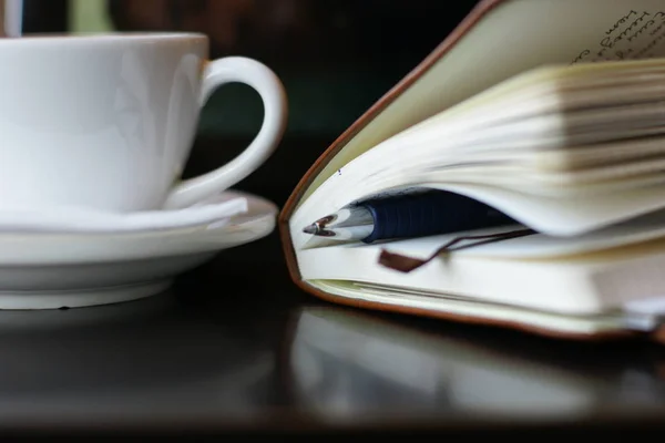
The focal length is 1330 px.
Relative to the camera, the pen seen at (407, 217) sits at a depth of 0.37 metres.
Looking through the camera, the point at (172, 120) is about 0.41 metres away.
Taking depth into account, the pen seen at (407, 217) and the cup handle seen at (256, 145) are 0.07 metres apart.
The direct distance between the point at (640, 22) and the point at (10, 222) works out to 0.18 metres.
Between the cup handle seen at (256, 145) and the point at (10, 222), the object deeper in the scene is the cup handle seen at (256, 145).
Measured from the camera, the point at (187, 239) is 0.37 metres away.
